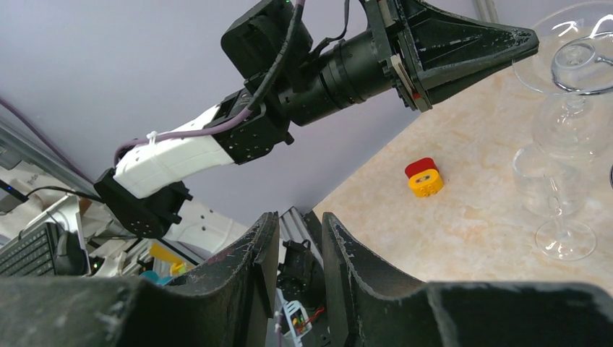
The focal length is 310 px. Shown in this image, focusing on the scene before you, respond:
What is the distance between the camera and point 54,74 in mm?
598

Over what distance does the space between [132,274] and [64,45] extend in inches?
35.49

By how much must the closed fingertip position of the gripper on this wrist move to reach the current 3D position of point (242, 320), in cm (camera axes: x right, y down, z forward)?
(-0.9, 0.9, -8.5)

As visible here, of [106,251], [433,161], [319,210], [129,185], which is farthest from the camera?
[106,251]

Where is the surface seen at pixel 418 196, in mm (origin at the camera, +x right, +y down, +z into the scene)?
(236, 45, 657)

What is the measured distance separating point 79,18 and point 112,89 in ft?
0.436

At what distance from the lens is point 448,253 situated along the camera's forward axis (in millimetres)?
539

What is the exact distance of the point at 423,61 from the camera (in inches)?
9.60

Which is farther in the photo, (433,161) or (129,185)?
(433,161)

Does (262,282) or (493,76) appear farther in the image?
(493,76)

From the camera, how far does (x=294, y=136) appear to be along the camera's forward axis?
2.674ft

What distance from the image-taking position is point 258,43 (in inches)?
10.45

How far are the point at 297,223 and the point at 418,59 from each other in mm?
655

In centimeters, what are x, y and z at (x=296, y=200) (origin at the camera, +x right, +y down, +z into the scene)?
(-2.9, 7.2, 90.2)

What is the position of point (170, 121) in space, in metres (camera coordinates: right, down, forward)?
(-0.306, -0.121, 0.701)

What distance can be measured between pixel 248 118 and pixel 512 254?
1.466ft

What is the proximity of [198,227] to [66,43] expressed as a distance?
447 millimetres

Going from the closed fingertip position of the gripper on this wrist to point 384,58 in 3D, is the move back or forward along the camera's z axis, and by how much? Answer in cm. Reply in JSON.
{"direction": "forward", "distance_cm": 8.6}

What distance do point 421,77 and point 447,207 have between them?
42.9cm

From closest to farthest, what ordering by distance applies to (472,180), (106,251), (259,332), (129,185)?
(259,332) → (129,185) → (472,180) → (106,251)

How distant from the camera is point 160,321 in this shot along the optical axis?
0.036m

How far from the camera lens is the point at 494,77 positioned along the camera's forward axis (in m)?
0.757

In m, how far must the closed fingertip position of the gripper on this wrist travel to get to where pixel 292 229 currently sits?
0.704

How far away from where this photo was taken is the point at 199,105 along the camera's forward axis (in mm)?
705

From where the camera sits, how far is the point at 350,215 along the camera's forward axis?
74.5 cm

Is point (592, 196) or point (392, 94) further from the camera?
point (392, 94)

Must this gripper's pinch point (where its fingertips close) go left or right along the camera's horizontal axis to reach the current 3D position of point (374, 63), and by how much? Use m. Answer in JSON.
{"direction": "right", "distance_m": 0.060}
